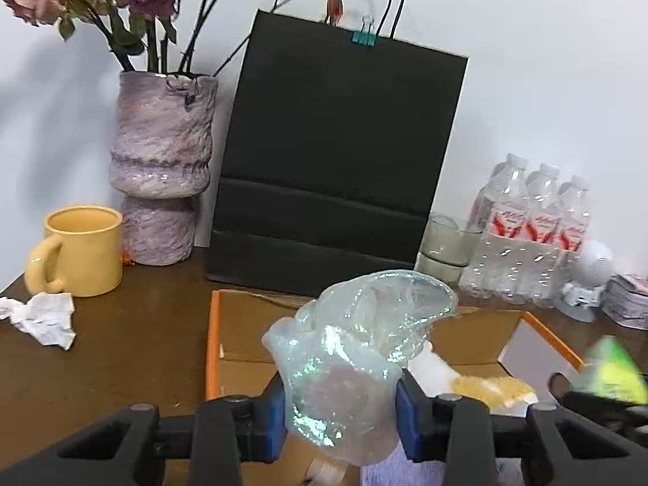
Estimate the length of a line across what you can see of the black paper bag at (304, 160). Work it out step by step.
Actual size ≈ 25.1 cm
Edge pixels: (226, 143), (435, 190)
Size in pixels = √((435 − 226)² + (190 − 143)²) = 214 px
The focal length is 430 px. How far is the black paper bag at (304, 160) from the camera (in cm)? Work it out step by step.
Distance = focal length × actual size / size in pixels = 430 × 25.1 / 214 = 50.4 cm
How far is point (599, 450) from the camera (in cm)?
7.6
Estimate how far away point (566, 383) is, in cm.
37.8
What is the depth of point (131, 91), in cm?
42.0
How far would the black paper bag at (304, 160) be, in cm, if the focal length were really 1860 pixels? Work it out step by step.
Distance = focal length × actual size / size in pixels = 1860 × 25.1 / 214 = 218.2 cm
